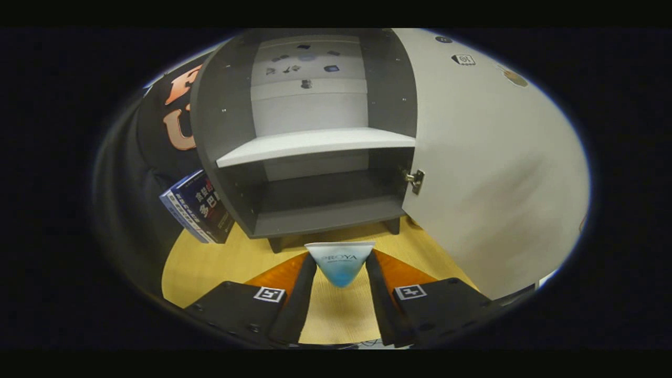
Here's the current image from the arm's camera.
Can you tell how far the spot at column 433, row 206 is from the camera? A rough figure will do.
14 inches
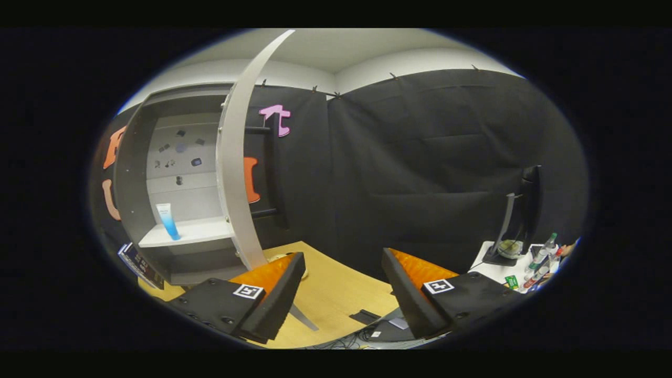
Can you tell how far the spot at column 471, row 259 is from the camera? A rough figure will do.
28 inches
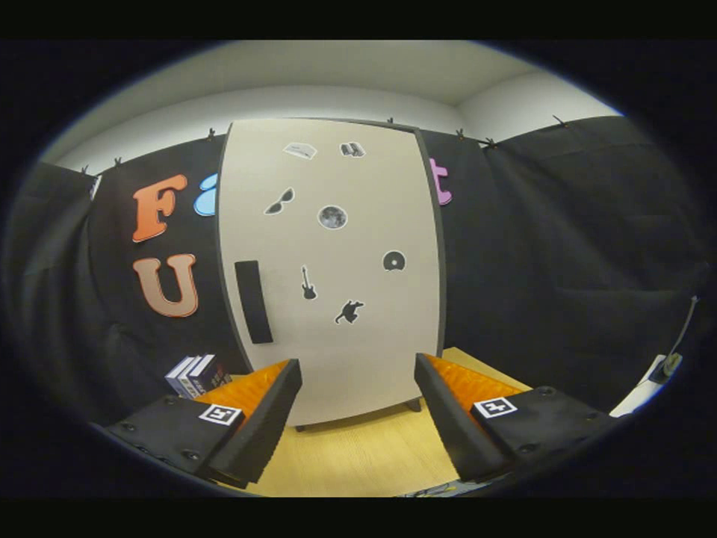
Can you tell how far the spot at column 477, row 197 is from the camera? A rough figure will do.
49 inches
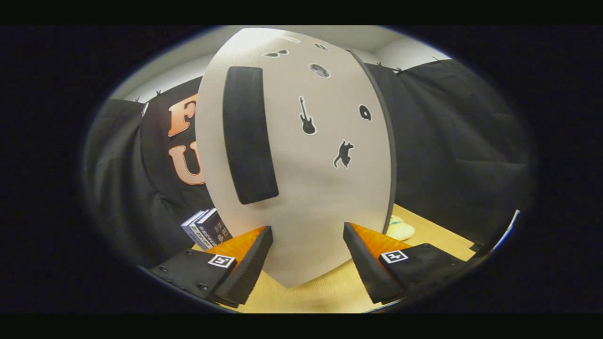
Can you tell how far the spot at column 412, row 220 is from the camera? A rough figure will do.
26 inches
